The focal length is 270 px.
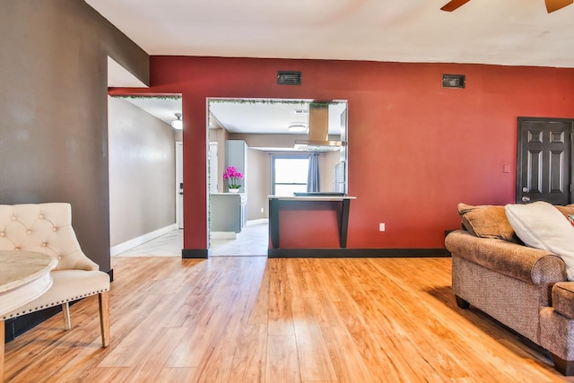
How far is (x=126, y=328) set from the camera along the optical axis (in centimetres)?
195

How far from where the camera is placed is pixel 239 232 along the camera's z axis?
5324mm

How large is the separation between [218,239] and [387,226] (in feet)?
10.1

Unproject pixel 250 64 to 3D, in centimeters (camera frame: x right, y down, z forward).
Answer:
(-51, -178, 377)

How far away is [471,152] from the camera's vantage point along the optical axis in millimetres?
3939

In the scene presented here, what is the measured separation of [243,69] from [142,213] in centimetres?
312

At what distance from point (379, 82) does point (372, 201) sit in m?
1.70

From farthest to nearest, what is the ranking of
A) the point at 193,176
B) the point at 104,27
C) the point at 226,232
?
the point at 226,232
the point at 193,176
the point at 104,27

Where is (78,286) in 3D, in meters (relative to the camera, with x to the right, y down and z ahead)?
(-1.24, 0.57, 1.61)

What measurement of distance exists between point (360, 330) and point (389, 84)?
332 cm

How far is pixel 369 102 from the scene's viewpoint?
3859mm

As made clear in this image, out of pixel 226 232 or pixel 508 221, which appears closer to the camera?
pixel 508 221

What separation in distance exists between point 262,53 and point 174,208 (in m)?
4.25

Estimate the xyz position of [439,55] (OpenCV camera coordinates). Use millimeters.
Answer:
(2047, -1825, 3613)

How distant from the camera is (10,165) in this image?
186cm

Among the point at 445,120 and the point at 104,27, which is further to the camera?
the point at 445,120

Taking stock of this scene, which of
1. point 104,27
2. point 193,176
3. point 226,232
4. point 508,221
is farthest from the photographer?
point 226,232

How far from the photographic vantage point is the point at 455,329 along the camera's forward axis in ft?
6.37

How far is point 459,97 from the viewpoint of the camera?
3910mm

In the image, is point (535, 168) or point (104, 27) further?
point (535, 168)

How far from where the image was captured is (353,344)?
175 cm

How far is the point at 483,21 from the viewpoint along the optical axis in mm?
2854

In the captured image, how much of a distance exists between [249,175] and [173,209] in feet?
7.20
